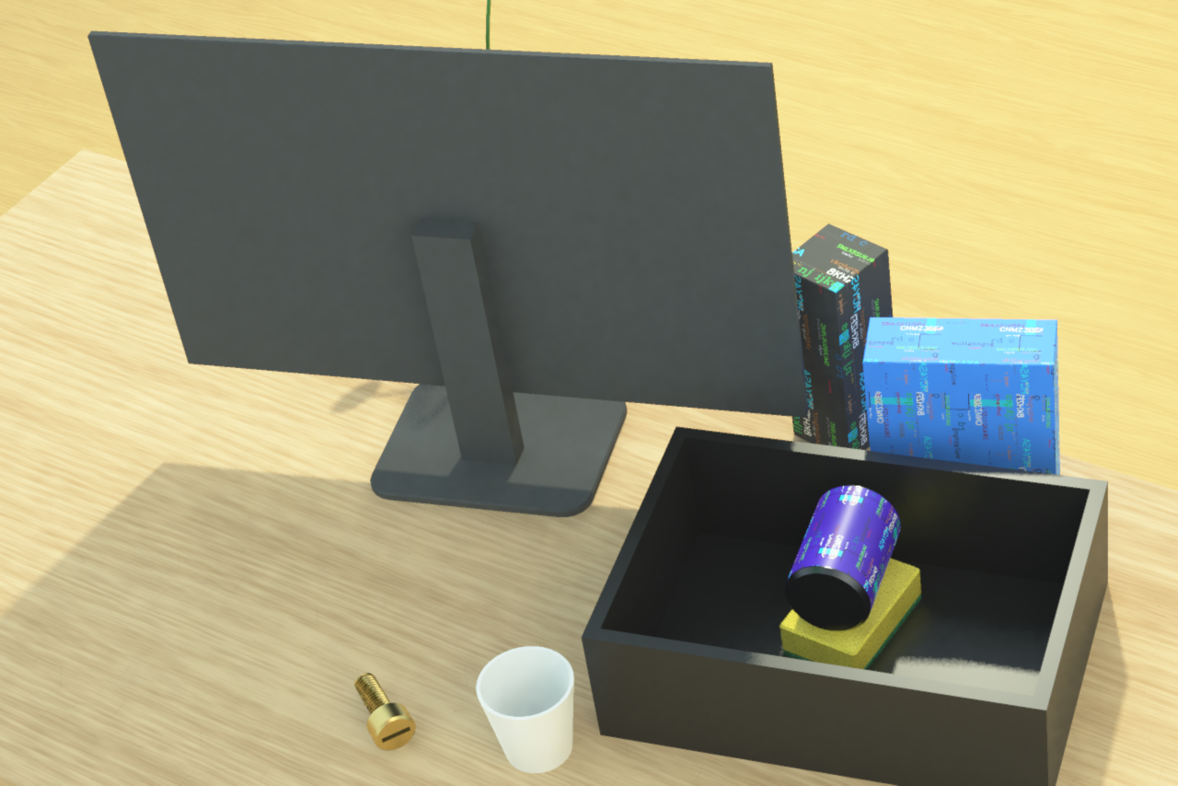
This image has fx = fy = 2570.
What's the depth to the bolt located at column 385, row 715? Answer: roughly 7.1 feet
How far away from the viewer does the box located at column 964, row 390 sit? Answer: roughly 7.2 feet
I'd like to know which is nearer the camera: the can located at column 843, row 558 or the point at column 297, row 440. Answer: the can located at column 843, row 558
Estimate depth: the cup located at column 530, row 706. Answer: roughly 7.1 feet
